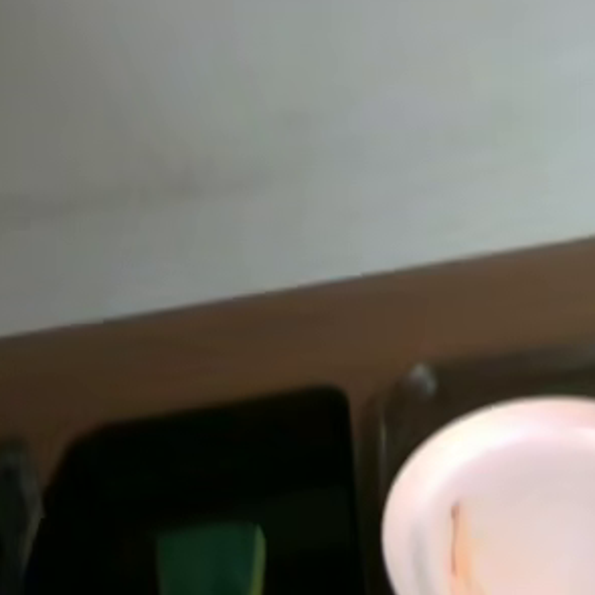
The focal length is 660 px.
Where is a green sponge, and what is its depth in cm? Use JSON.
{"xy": [211, 555], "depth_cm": 33.4}
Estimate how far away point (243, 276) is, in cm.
66.3
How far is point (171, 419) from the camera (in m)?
0.435
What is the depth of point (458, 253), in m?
0.663
